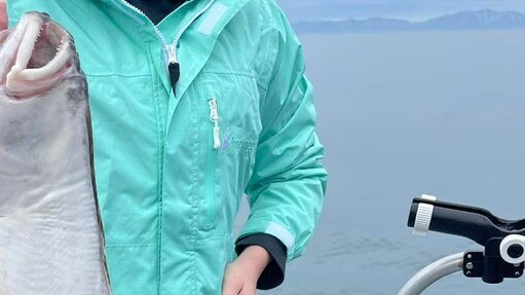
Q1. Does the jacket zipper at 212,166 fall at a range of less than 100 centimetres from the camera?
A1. Nope

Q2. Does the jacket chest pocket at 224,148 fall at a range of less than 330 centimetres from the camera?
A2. Yep

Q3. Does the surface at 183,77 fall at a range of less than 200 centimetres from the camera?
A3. Yep

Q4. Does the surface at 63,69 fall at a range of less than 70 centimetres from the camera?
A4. Nope

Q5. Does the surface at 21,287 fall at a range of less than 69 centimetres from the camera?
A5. Nope

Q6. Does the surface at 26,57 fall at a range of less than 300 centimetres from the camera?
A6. Yep

